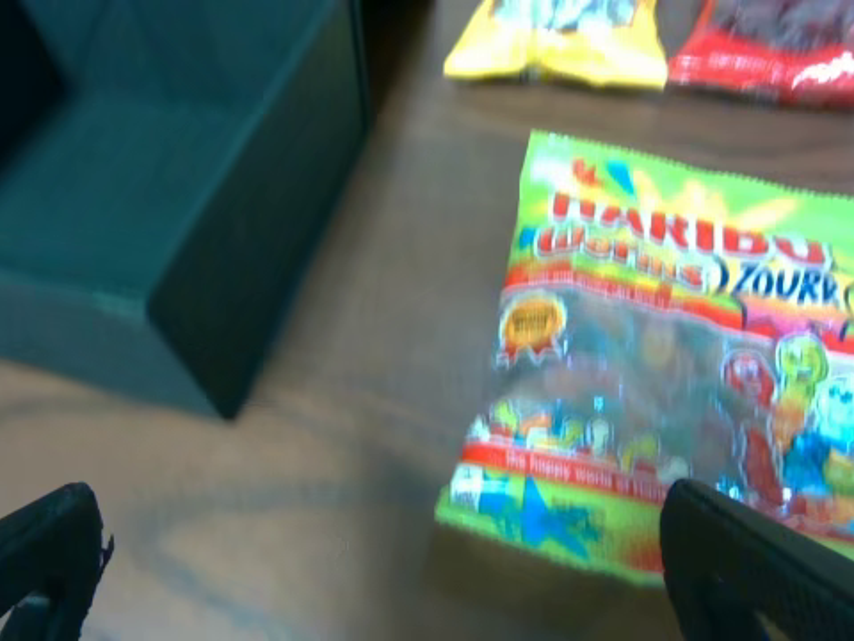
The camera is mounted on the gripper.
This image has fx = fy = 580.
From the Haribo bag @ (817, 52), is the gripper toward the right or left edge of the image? left
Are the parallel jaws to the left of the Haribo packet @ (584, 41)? yes
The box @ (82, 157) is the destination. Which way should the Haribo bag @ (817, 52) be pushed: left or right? left
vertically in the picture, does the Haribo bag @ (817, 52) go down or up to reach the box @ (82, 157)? down
